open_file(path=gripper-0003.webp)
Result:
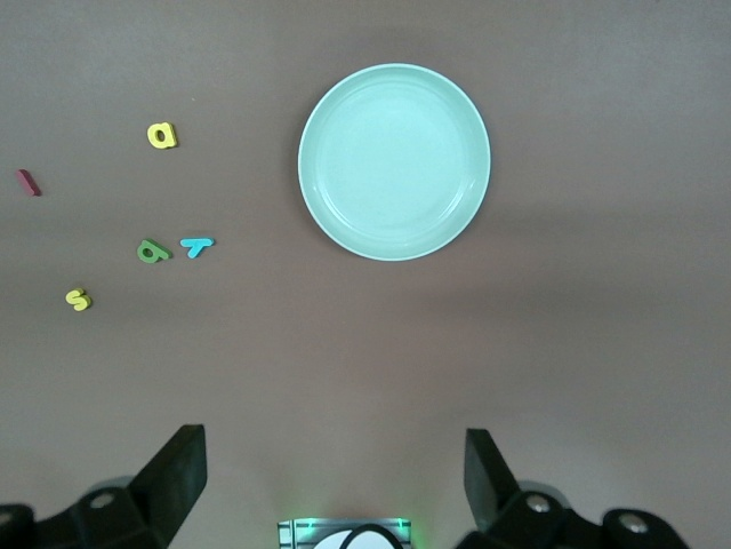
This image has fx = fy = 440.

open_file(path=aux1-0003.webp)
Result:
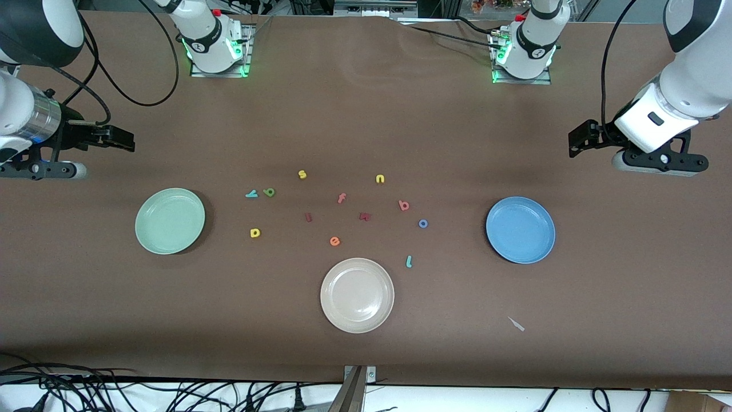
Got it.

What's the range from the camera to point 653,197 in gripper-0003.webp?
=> 499 millimetres.
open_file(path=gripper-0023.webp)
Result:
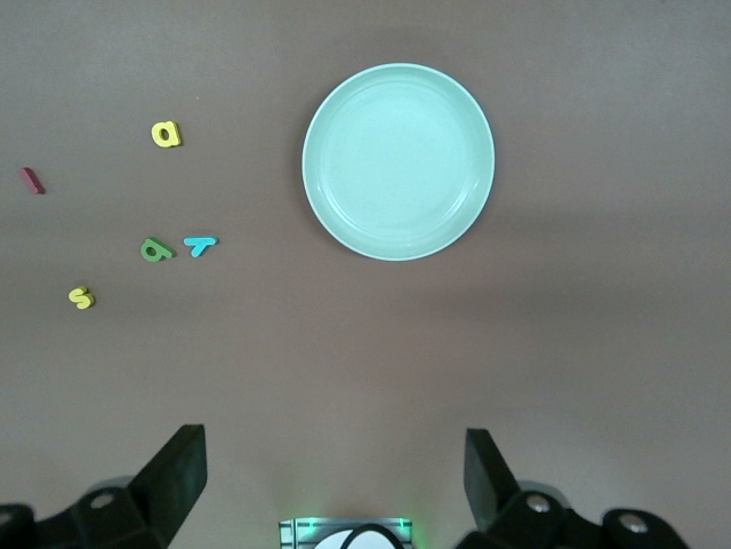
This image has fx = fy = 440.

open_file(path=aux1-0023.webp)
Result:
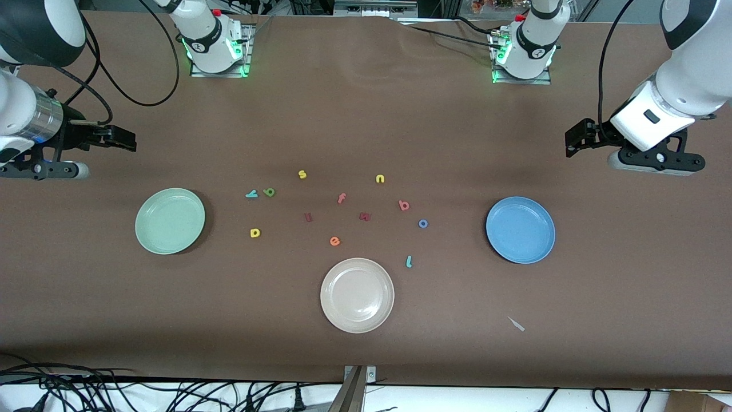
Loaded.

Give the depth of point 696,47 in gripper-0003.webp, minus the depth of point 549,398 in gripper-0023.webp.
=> -140 millimetres.
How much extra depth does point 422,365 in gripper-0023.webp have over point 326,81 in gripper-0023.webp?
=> 117 millimetres.
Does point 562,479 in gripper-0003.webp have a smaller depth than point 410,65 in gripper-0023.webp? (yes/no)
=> No.
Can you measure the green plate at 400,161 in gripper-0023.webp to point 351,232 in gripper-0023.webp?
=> 93 millimetres.
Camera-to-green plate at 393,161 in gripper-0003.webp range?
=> 473 millimetres.
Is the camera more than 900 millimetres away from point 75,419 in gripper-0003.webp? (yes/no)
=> No.
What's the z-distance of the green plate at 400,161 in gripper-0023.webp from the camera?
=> 473 millimetres.
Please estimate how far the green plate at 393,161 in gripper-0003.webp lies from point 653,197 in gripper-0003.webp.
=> 301 millimetres.
